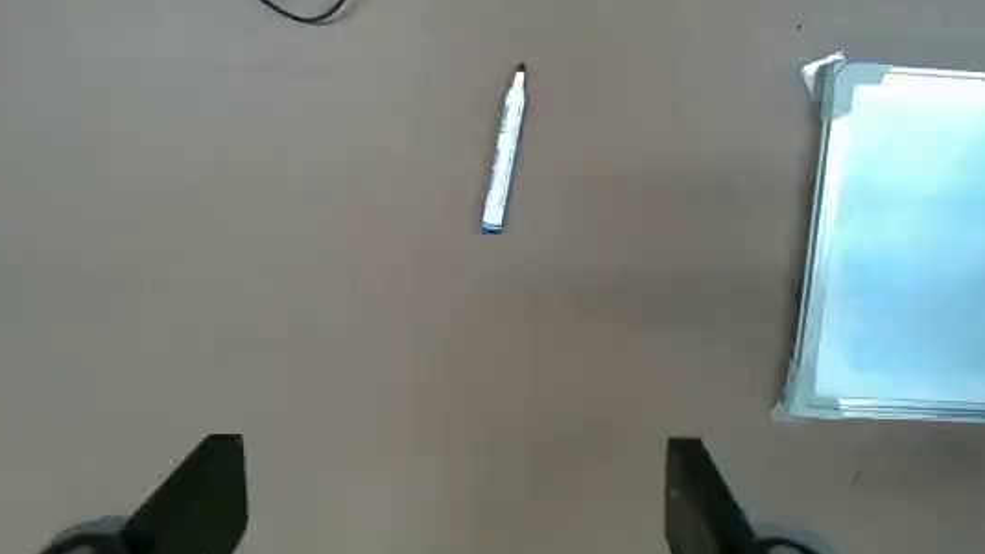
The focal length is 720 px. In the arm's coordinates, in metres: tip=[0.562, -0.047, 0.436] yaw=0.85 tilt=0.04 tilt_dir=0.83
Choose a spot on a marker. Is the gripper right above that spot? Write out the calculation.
Marker: at (517, 95)
Where the gripper would land: (477, 210)
Gap right in the image ~ 0.031 m
Gap up in the image ~ 0.092 m
Image right, in the arm's axes = (cos(yaw), sin(yaw)) = (cos(0.85), sin(0.85)) = (0.660, 0.751)
Image up, in the arm's axes = (-sin(yaw), cos(yaw)) = (-0.751, 0.660)
Move = gap right * image right + gap up * image up = 0.031 * (0.660, 0.751) + 0.092 * (-0.751, 0.660) = (-0.049, 0.084) m
New position = tip + move = (0.562, -0.047) + (-0.049, 0.084) = (0.513, 0.037) m
Distance to move = sqrt((-0.049)**2 + 0.084**2) = 0.097 m
Lined up (within 0.02 m)? 0.097 >= 0.02, so no
